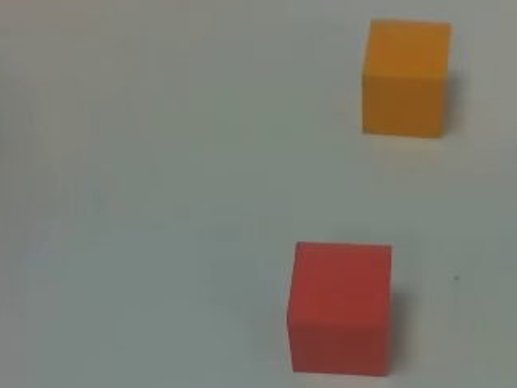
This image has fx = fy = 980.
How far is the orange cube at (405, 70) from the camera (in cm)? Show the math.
Actual span ≈ 5.5 cm
Edge pixels: (401, 136), (409, 22)
Apparent span = sqrt((409 - 401)^2 + (136 - 22)^2) = 114 px
Depth = focal length * actual span / apparent span = 980 * 5.5 / 114 = 47.3 cm
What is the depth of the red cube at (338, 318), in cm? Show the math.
Actual span ≈ 5.4 cm
Edge pixels: (337, 372), (341, 243)
Apparent span = sqrt((341 - 337)^2 + (372 - 243)^2) = 129 px
Depth = focal length * actual span / apparent span = 980 * 5.4 / 129 = 41.0 cm
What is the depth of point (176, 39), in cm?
55.3
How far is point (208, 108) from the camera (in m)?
0.518
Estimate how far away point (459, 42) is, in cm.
54.7
